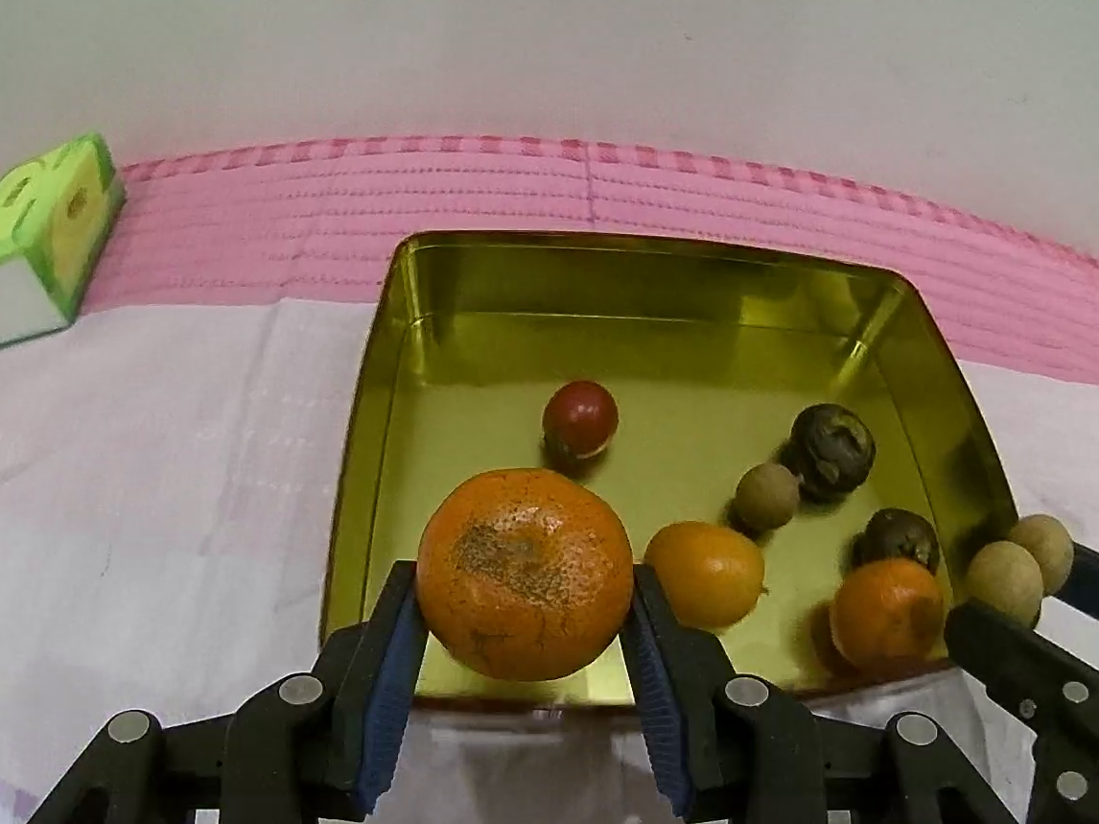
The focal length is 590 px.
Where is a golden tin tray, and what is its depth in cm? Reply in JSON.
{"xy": [707, 340], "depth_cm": 26.1}
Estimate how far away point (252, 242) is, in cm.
29.9
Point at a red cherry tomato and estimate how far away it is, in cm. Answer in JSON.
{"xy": [578, 417], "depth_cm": 20.9}
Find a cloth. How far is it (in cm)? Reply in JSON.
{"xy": [40, 538], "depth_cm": 19.0}
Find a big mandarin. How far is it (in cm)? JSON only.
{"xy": [526, 569], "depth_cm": 9.7}
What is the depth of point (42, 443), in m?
0.22
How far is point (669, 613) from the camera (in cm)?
9.7
